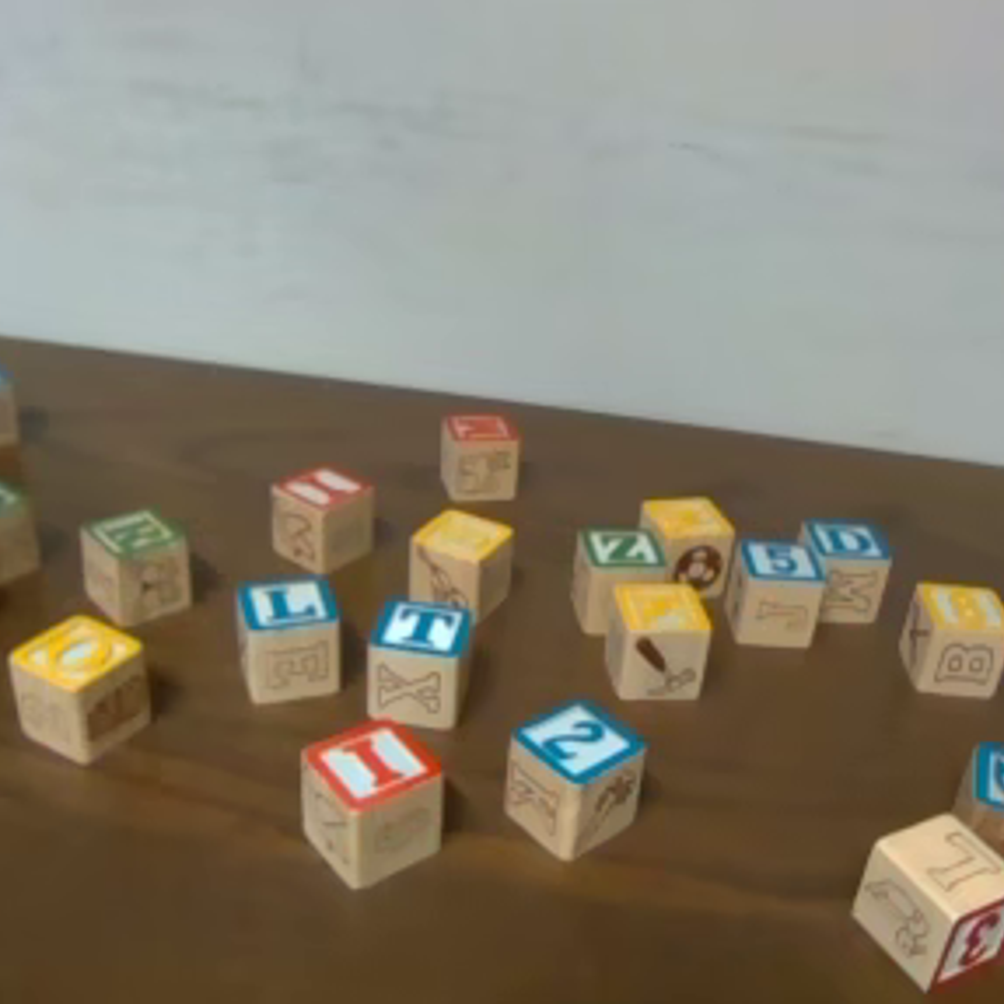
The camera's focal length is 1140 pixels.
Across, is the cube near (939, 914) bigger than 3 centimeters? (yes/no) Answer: Yes.
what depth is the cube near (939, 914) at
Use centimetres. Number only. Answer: 29.3
